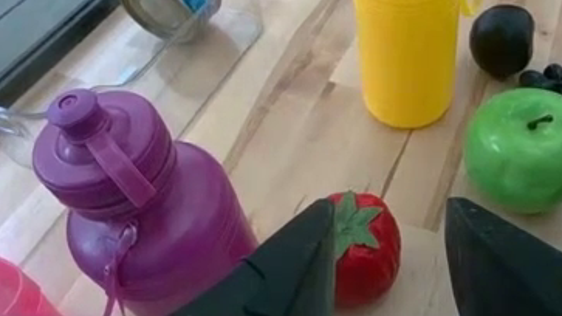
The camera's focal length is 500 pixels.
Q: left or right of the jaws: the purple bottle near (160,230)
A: left
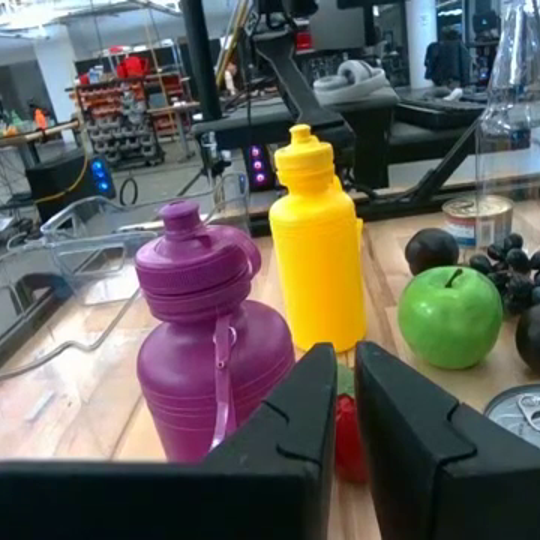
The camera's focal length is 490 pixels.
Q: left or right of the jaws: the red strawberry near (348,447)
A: right
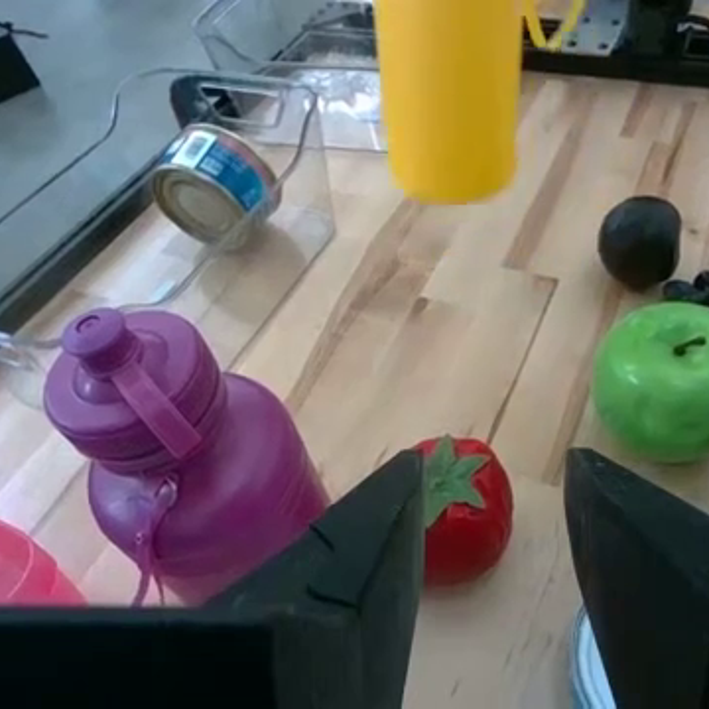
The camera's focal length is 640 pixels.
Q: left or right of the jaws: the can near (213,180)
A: left
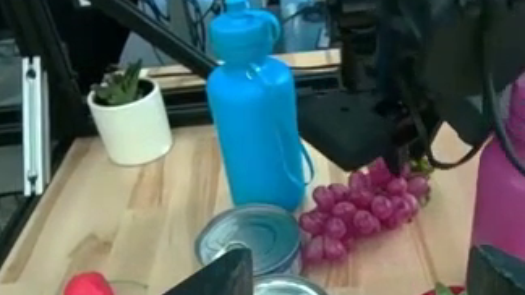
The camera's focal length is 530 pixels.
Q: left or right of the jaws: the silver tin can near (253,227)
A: left
